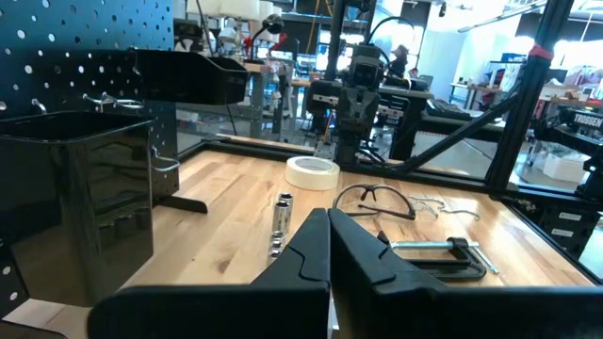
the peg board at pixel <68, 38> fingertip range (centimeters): 30.7
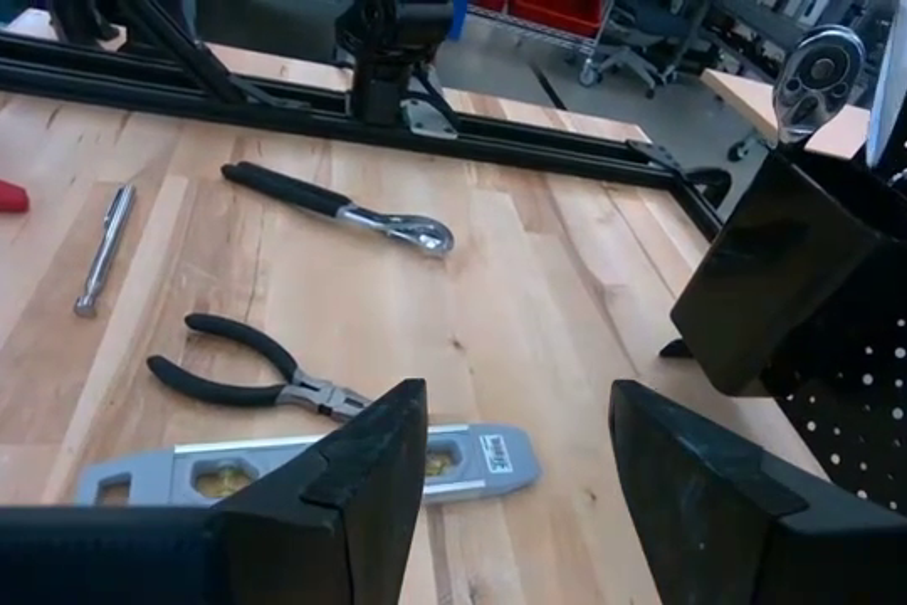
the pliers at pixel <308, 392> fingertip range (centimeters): 23.0
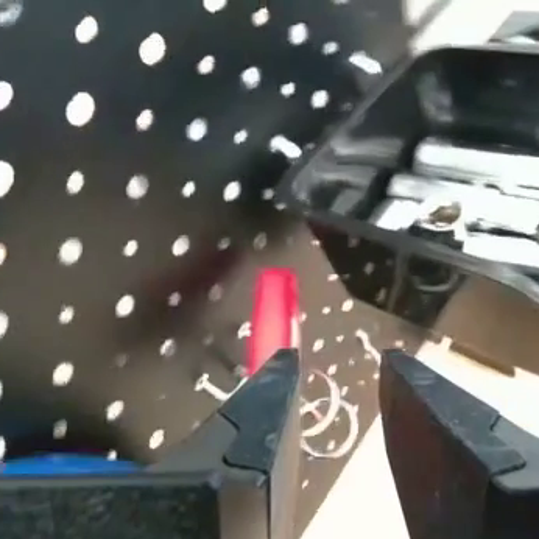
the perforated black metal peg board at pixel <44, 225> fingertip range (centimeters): 8.4
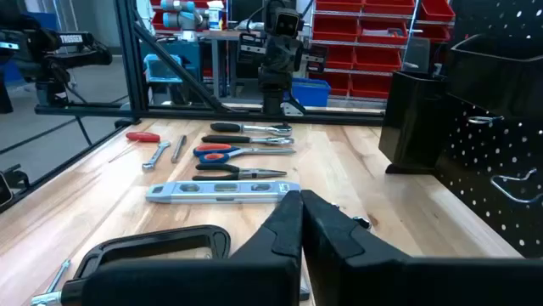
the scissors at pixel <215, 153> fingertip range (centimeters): 43.9
